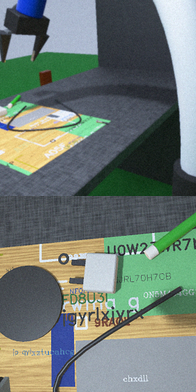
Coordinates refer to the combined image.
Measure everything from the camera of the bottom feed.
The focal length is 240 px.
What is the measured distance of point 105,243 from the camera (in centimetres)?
28.6

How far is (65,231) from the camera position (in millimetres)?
299

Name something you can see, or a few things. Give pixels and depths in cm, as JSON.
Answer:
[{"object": "marker", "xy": [186, 226], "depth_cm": 25.7}, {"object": "charger", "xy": [98, 273], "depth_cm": 26.4}, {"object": "coaster", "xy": [26, 304], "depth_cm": 29.1}]

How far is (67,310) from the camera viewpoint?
11.19 inches

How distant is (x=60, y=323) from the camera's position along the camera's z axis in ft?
0.93

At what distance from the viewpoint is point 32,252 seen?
0.997 feet

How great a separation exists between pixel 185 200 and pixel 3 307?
25.5 cm

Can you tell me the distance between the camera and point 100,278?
262mm

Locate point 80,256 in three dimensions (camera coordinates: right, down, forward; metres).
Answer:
(-0.022, -0.046, 0.291)

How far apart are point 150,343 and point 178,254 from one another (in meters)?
0.11

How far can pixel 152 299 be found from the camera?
0.27 metres

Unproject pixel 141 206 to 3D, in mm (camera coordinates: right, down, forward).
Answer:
(53, -107, 284)

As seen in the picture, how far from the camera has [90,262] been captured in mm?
267

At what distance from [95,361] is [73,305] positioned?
0.07 metres
